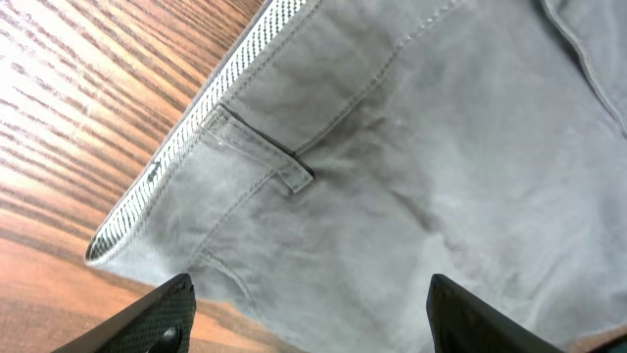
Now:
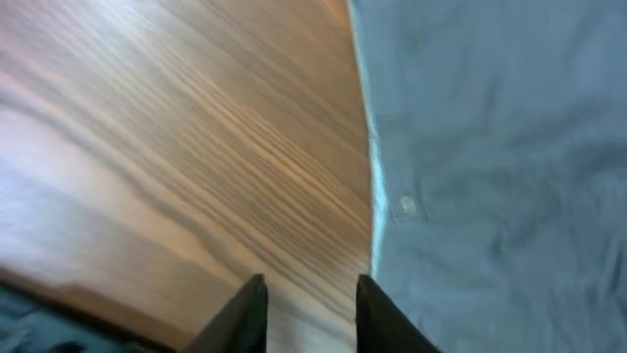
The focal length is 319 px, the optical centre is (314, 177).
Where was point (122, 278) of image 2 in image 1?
out of view
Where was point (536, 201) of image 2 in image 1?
out of view
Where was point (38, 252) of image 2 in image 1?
out of view
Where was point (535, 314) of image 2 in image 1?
out of view
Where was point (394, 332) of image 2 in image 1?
on the gripper
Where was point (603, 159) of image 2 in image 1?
out of view
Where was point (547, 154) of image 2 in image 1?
out of view
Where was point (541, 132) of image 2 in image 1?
out of view
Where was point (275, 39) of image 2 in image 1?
out of view
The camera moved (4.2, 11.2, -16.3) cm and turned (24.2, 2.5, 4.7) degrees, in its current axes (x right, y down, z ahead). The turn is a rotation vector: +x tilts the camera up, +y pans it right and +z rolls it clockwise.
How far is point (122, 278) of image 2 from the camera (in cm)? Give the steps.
Match in image 1: out of view, so can't triangulate
Depth ≈ 28.9 cm
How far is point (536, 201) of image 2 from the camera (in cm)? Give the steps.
Match in image 1: out of view, so can't triangulate
Depth ≈ 36.9 cm
